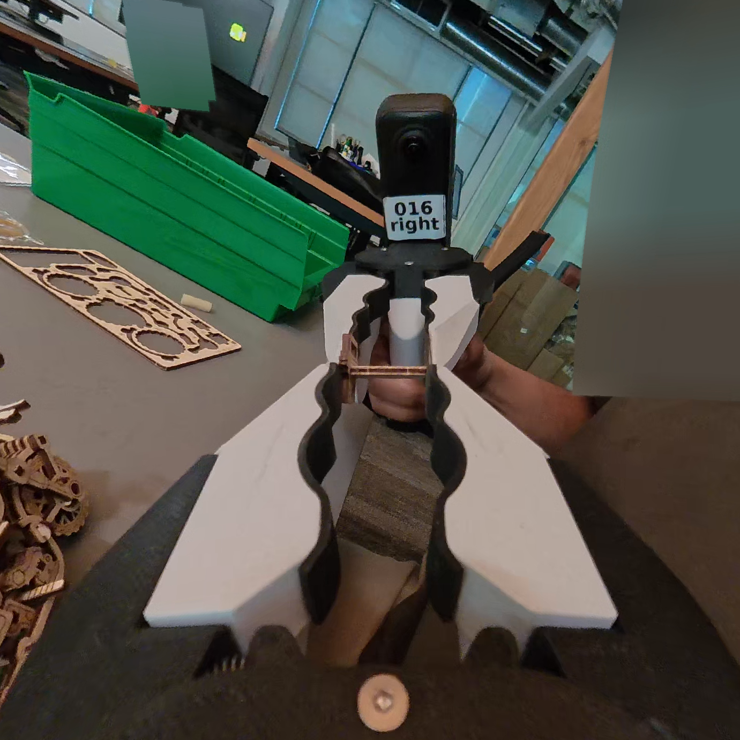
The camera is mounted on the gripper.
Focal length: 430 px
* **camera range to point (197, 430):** 27.1 cm.
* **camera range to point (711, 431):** 20.8 cm.
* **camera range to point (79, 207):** 46.1 cm.
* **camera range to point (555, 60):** 473.4 cm.
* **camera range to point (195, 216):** 44.0 cm.
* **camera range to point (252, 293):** 46.1 cm.
